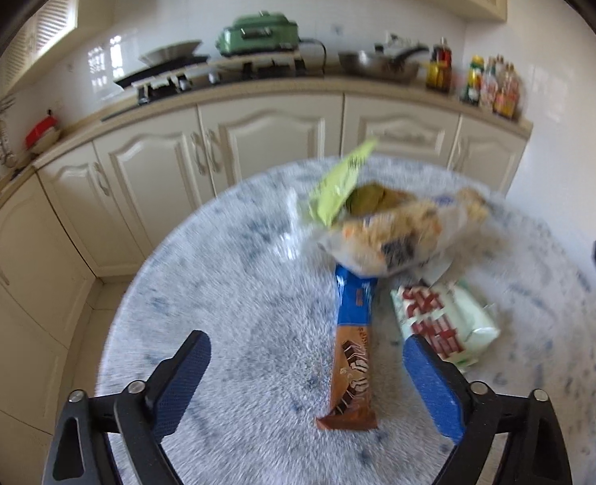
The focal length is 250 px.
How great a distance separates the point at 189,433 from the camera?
107 mm

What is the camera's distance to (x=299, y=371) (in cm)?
14.1

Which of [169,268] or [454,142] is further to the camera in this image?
[454,142]

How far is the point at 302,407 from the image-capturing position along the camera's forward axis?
123mm

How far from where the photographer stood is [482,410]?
45 mm

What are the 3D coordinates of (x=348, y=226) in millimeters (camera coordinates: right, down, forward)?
(37, -12, 182)

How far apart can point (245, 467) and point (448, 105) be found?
0.951 metres

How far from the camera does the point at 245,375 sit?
0.455 ft

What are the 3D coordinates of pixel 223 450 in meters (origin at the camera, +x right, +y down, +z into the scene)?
(-0.045, 0.117, 0.101)

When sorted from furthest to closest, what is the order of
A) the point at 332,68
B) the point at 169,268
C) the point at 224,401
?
the point at 332,68 > the point at 169,268 > the point at 224,401

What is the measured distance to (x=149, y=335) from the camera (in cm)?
15.8

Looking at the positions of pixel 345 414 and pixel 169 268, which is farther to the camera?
pixel 169 268

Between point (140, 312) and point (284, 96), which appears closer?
point (140, 312)

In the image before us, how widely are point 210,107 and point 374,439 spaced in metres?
0.775

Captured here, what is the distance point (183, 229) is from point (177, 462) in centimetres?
21.7

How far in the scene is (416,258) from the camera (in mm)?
189

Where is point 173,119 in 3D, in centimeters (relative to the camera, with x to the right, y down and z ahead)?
(-37.3, -37.7, 61.8)

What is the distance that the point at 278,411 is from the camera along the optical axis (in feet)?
0.398

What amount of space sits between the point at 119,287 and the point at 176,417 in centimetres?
134.5

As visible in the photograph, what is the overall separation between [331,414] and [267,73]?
1004mm

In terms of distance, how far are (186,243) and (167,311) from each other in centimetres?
7.9

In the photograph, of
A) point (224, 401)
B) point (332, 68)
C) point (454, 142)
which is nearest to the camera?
point (224, 401)

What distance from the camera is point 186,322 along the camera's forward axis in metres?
0.167
